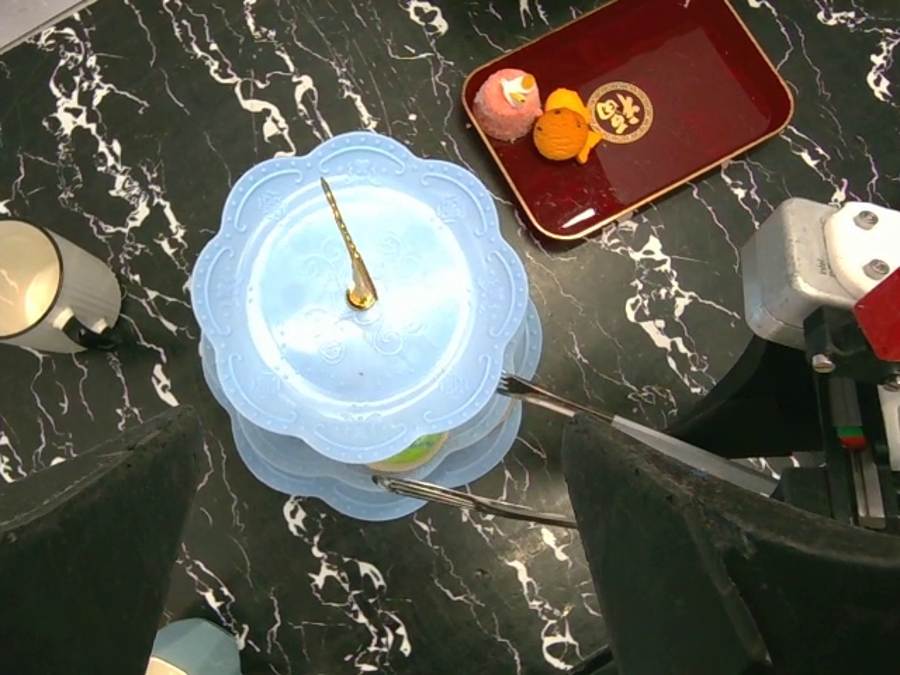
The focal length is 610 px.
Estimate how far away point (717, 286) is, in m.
0.493
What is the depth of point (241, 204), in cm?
29.0
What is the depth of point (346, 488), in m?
0.461
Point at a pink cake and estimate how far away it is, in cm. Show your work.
Pixel: (506, 108)
Endpoints: (506, 69), (506, 139)
Span in pixels = 139 − 69 = 70 px
Actual span ≈ 5.5 cm
Distance from the camera = focal length × actual span / span in pixels = 610 × 5.5 / 70 = 47.9 cm
